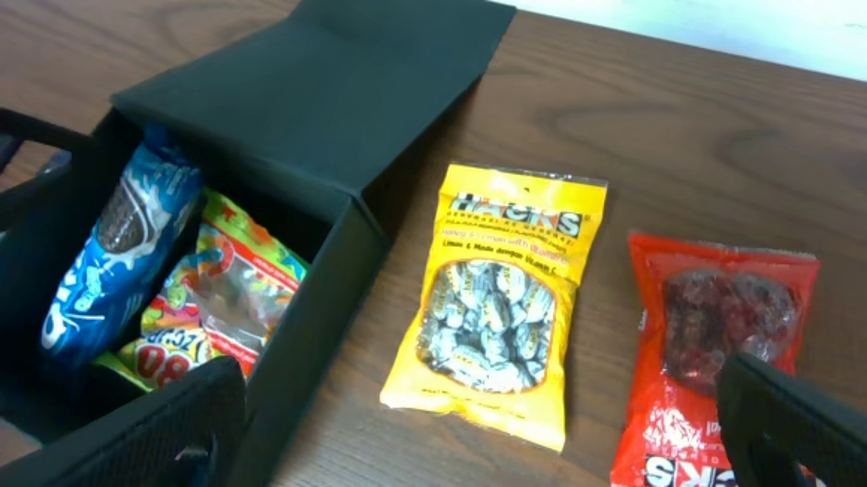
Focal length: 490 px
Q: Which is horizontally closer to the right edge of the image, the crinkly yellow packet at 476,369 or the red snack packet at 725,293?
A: the red snack packet
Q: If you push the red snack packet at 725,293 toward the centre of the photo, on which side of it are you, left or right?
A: right
